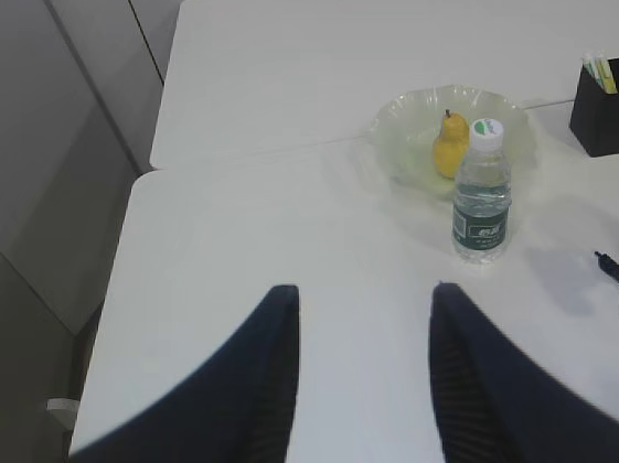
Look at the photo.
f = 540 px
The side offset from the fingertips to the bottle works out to 124mm right.
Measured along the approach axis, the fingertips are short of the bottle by 405mm.
